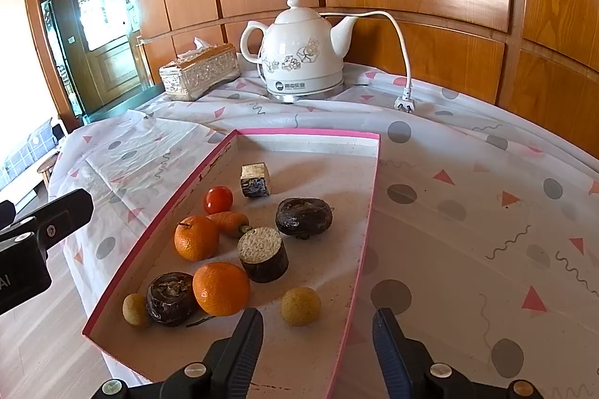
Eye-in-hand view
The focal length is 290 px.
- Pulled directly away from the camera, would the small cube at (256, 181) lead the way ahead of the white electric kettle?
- no
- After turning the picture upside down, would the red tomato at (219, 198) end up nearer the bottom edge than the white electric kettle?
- no
